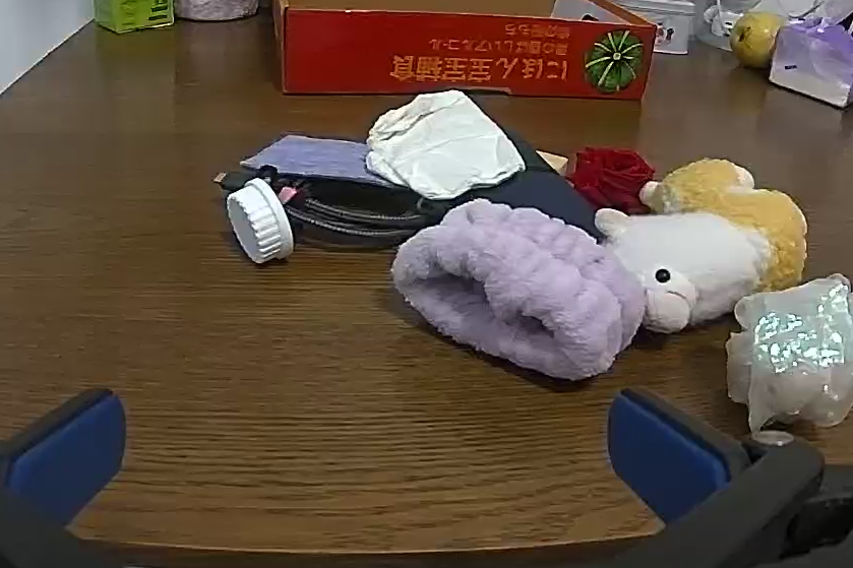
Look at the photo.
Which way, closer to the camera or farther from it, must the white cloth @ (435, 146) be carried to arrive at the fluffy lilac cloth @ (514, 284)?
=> closer
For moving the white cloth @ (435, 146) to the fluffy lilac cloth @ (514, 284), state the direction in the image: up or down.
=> down
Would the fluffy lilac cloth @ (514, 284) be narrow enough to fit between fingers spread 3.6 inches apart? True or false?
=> True
